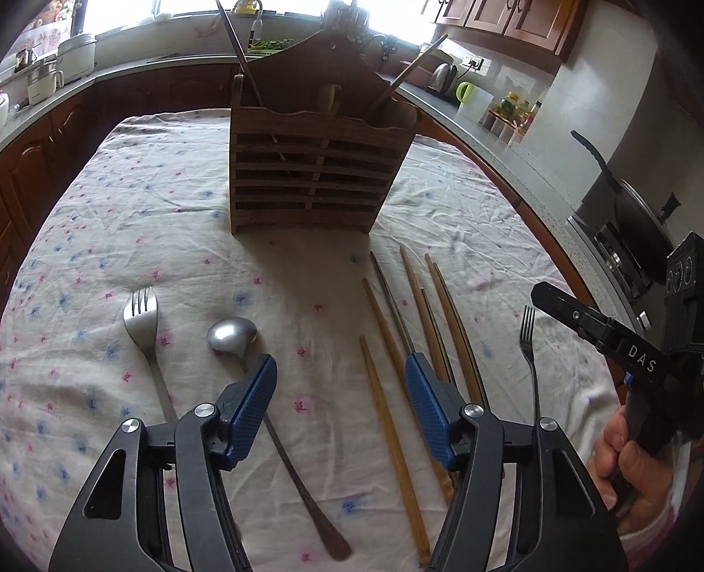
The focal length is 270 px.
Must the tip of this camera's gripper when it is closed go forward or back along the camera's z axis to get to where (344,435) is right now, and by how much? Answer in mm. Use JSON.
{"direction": "forward", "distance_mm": 22}

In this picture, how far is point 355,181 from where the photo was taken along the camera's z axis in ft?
0.731

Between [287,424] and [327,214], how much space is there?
180 mm

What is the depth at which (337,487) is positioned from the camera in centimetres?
13.0

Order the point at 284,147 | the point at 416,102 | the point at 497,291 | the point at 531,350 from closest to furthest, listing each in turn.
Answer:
the point at 284,147
the point at 531,350
the point at 497,291
the point at 416,102

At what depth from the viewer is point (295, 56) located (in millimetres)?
162

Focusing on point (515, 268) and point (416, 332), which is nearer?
point (416, 332)

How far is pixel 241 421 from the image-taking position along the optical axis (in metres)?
0.073

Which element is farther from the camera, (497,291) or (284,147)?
(497,291)

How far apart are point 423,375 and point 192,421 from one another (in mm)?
82

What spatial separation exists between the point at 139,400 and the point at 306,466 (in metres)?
0.111

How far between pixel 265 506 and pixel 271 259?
18.2cm

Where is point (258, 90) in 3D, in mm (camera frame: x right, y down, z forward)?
(-62, -152, 161)

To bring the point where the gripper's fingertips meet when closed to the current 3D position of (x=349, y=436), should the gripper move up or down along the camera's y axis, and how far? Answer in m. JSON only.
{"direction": "down", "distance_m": 0.058}

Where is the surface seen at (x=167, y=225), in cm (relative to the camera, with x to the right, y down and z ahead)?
(-15.9, -5.9, 21.2)

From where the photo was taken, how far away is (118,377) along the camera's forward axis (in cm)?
12.8

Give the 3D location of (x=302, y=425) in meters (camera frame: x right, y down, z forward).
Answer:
(-0.022, 0.083, 0.150)

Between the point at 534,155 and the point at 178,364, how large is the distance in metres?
1.082

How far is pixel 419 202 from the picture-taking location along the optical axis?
34.9 cm

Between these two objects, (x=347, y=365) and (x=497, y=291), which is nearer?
(x=347, y=365)

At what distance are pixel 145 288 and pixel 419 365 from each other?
0.650 feet

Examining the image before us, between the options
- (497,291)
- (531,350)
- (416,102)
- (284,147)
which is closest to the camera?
(284,147)

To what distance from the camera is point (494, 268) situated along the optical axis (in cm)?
30.9

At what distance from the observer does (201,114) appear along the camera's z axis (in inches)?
14.83

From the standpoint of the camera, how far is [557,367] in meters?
0.235

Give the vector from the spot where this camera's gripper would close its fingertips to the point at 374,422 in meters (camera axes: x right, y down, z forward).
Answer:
(0.024, 0.053, 0.032)

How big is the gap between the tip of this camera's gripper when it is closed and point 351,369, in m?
0.056
